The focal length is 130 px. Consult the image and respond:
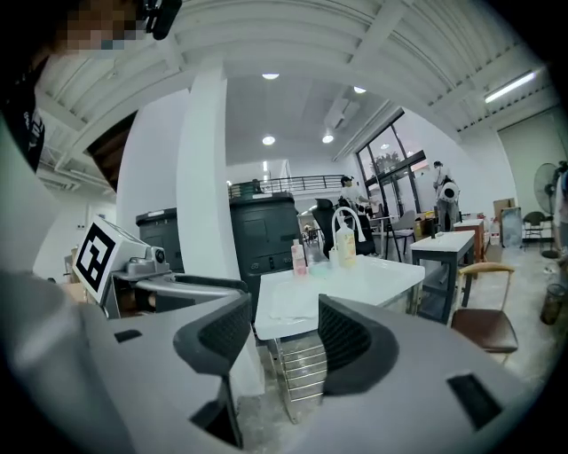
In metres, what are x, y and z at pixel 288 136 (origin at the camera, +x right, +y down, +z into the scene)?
(0.251, -4.085, 5.065)

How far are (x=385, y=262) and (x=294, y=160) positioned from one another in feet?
22.75

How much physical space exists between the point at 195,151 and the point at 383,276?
3.559 ft

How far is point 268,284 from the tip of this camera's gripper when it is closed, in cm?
59.0

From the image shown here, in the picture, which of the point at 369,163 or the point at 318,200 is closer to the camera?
the point at 318,200

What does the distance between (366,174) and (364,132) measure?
2.00m

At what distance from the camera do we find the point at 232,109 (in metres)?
3.34

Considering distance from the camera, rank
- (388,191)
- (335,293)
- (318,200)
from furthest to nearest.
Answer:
1. (388,191)
2. (318,200)
3. (335,293)

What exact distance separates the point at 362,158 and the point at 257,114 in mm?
5256

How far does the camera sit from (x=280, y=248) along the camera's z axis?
908mm

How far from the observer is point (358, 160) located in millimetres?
5968

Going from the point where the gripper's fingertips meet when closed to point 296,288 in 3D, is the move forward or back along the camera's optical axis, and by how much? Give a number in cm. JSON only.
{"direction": "forward", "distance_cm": 45.2}

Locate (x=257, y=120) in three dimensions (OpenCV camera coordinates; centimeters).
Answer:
(-91.8, -404.1, 402.7)

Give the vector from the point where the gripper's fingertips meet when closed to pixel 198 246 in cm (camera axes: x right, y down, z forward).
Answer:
(-37.1, 1.9, 43.3)

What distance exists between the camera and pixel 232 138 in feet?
15.26

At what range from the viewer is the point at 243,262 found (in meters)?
0.85

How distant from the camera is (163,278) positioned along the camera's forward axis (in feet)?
0.36

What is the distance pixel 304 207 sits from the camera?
251.20 inches

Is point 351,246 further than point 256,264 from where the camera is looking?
No

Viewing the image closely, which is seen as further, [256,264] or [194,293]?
[256,264]

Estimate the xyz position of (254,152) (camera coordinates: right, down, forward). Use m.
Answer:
(-1.339, -3.674, 5.646)

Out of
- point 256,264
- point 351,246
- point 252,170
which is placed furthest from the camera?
point 252,170

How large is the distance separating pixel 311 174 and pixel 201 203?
22.444ft

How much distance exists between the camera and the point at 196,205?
0.55 meters

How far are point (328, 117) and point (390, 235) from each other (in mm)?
5042

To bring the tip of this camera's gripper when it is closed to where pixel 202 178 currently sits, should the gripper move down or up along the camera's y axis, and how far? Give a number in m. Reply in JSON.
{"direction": "up", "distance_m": 0.300}

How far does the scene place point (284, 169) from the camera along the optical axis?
6374 millimetres
